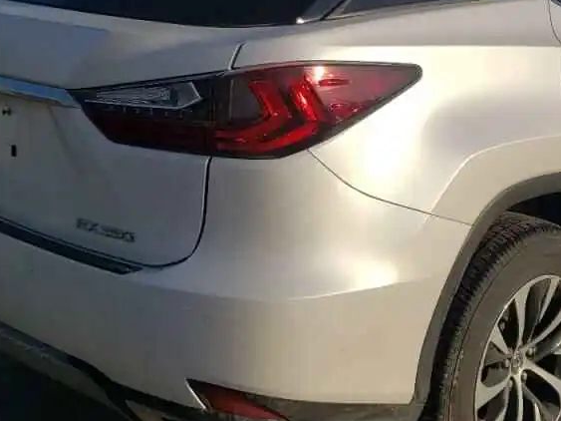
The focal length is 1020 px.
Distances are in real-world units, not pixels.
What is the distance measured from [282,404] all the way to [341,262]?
0.37 m

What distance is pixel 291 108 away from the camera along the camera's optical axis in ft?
7.64

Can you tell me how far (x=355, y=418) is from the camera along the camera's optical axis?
2541 millimetres

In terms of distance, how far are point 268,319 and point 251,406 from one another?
238 millimetres

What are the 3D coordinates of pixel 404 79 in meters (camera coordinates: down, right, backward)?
(-0.32, 0.30, -2.45)

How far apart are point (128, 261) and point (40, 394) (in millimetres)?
1400

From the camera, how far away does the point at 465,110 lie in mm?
2557

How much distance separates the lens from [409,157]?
2.43 meters

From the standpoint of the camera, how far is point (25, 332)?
9.13 feet

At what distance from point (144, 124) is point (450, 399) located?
1.07 m

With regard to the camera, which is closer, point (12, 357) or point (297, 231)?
point (297, 231)

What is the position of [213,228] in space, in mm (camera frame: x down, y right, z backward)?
(40, -149, -2381)

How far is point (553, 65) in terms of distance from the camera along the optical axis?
2821mm

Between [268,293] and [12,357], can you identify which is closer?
[268,293]

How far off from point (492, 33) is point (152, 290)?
3.66 feet

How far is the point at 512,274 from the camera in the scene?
273cm

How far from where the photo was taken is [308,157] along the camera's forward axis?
7.62 feet

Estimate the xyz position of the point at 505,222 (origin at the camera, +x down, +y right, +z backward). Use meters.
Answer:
(0.04, 0.63, -2.82)

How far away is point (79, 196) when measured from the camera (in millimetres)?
2605

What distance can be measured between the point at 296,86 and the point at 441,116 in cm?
40
